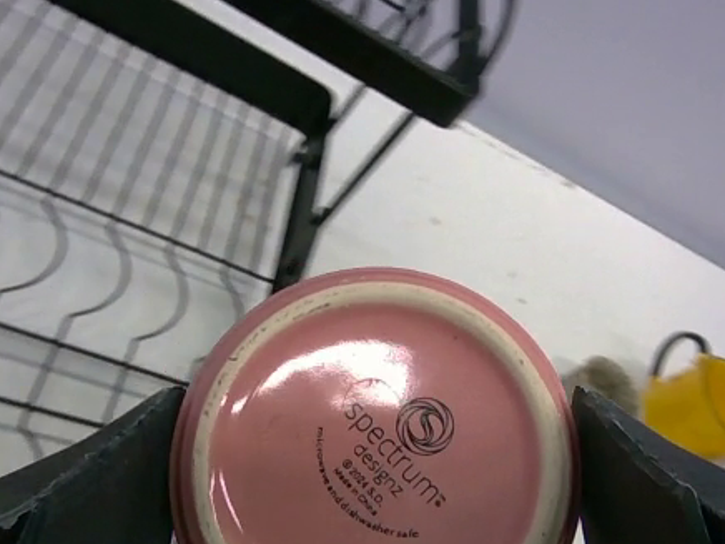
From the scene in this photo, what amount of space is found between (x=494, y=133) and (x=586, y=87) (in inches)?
4.37

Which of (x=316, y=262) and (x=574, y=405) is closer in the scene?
(x=574, y=405)

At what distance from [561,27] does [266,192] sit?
0.346 meters

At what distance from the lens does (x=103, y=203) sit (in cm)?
41.6

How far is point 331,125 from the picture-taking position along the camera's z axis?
1.545 feet

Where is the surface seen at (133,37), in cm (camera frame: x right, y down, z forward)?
(-15.7, -16.1, 47.5)

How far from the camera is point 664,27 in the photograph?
618 millimetres

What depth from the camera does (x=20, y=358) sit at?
0.345m

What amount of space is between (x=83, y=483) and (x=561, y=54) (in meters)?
0.657

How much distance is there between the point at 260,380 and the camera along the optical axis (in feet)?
0.396

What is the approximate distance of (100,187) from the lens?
42.0 cm

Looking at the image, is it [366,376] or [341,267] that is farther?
[341,267]

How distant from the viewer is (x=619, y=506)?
0.282 ft

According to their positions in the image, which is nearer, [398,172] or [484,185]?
[398,172]

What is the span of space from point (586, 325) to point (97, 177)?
0.443 metres

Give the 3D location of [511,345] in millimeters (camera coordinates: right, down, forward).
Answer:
(30, 15, 127)

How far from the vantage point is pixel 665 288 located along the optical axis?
736 mm

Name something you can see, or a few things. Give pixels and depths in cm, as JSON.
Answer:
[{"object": "rack", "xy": [90, 203], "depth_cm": 41.1}, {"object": "pink mug", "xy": [376, 469], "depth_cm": 11.6}]
